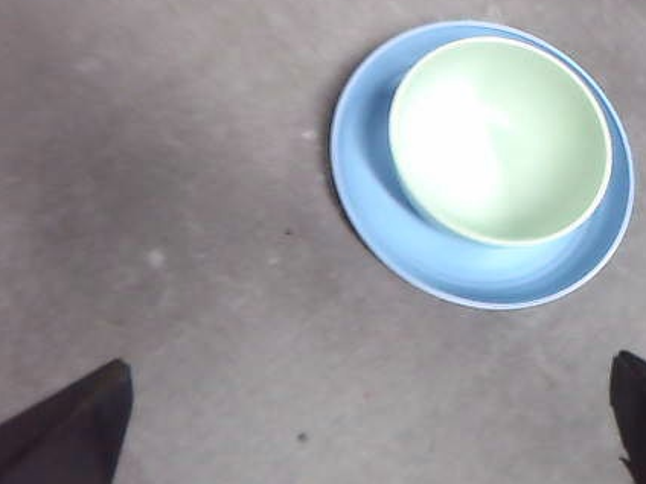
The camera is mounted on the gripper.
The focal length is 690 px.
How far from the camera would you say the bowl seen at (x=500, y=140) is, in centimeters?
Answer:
The camera is 46 centimeters from the bowl seen at (x=500, y=140).
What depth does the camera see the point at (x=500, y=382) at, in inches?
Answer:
17 inches from the camera.
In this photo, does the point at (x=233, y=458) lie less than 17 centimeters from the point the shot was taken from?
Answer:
no
